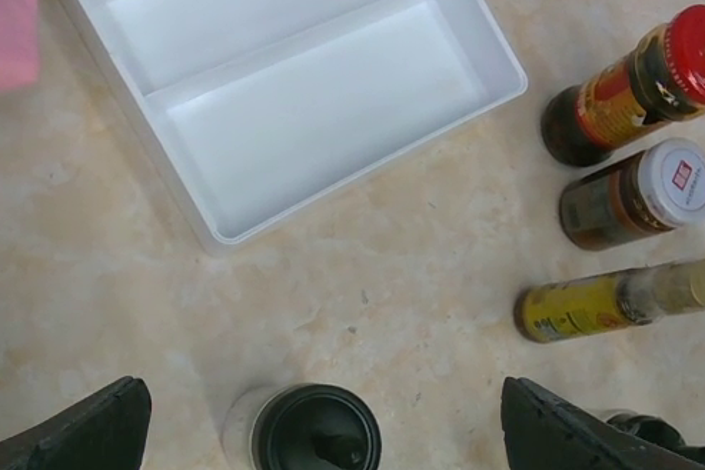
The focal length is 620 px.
Question: can u tell if the brown jar @ (684, 73) is left or right of gripper
Answer: right

Question: Determine the axial distance between the fingertips and the white tray @ (296, 70). In cm, please. A rough figure will do.
Answer: 34 centimeters

Question: How much reach is still needed along the approach axis to get level with the brown jar @ (684, 73)? In cm, please. A rough figure will do.
Answer: 28 centimeters

